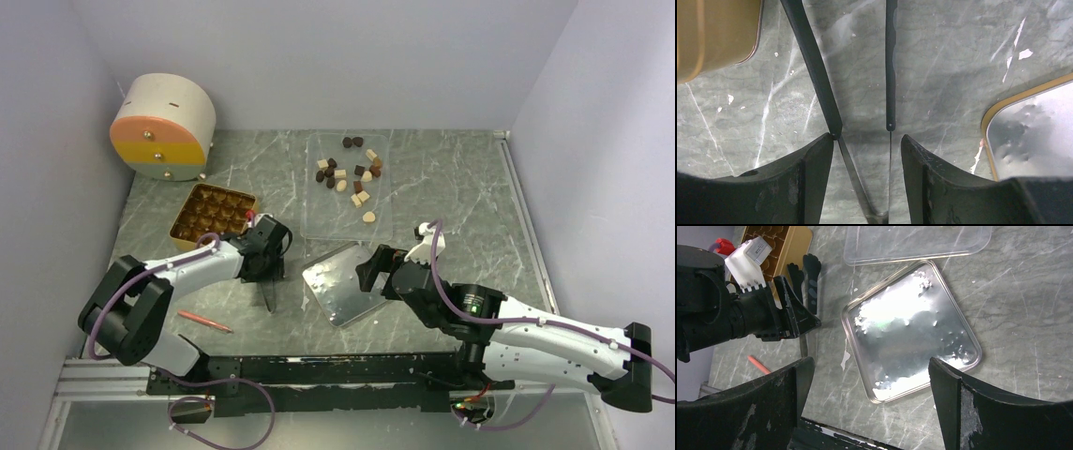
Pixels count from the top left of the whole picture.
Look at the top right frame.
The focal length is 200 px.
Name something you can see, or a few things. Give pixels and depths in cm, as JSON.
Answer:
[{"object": "silver lid", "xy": [1036, 135], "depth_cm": 15.9}, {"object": "gold box", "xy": [714, 32], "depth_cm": 8.8}]

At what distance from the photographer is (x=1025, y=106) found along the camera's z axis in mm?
148

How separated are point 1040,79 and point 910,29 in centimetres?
10.0

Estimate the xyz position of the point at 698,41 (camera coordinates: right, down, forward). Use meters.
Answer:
(-0.072, -0.029, 0.081)

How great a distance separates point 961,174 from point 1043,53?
117 mm

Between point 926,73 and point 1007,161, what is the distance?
107mm

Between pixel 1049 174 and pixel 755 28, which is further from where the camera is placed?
pixel 1049 174

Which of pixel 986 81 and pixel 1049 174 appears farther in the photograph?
pixel 1049 174

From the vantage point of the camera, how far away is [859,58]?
13.3cm

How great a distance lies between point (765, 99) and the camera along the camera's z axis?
14.3 cm

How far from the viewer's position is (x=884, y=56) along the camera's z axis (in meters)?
0.132

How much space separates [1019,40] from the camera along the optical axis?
0.130 m

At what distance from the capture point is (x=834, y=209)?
0.189 meters

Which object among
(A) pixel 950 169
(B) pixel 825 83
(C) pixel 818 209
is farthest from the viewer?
(B) pixel 825 83

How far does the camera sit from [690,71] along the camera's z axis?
0.084 meters

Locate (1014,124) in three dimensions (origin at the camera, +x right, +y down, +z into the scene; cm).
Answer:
(10.7, 0.8, 15.3)

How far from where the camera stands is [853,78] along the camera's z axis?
138 mm

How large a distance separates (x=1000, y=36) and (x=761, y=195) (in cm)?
15.2
